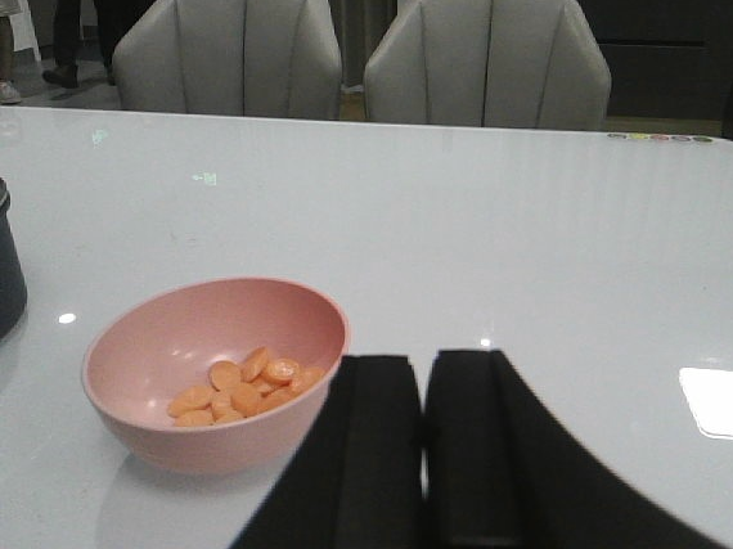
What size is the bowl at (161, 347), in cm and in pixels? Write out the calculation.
Real span: about 12.5 cm
Edges: (95, 407), (346, 344)
Span in the image = sqrt((346 - 95)^2 + (407 - 344)^2) = 259 px
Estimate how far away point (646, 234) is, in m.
0.591
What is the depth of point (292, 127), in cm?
88.7
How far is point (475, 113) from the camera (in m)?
1.294
